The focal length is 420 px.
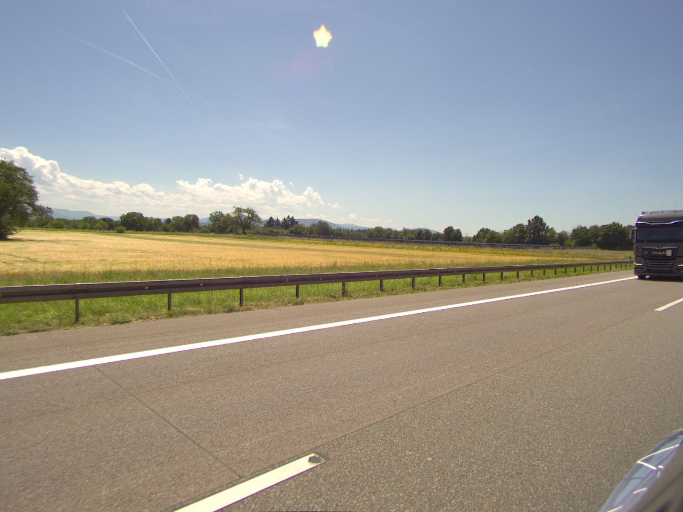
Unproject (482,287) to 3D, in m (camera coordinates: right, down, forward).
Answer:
(5.52, 1.19, 17.18)

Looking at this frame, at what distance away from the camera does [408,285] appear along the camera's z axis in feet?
56.8

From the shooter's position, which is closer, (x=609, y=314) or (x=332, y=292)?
(x=609, y=314)

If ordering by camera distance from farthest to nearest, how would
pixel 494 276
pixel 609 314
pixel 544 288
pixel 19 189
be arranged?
pixel 19 189 → pixel 494 276 → pixel 544 288 → pixel 609 314

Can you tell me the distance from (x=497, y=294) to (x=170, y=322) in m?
10.6

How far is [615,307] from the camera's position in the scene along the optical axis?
38.0ft

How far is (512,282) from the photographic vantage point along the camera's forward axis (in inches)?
774

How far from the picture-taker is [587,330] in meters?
8.21

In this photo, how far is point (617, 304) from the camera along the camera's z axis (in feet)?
40.6

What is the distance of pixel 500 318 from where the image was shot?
9.57 metres

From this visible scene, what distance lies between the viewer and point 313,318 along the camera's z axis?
9.11 m

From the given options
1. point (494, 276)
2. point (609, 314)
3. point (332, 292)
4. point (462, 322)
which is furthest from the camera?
point (494, 276)

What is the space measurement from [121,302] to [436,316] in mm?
8231

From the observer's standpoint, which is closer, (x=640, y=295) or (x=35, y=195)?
(x=640, y=295)

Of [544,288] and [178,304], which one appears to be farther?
[544,288]

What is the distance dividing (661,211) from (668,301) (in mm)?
14873

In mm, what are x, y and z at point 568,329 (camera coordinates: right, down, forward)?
(4219, 1319, 8265)

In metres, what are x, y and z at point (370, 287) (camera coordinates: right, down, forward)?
(1.17, 1.24, 17.48)

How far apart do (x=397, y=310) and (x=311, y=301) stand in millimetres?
2683

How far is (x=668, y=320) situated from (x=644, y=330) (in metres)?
1.77

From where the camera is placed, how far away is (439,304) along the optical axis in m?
11.6

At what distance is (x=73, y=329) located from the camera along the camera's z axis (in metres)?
7.23

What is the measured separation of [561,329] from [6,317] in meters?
10.8
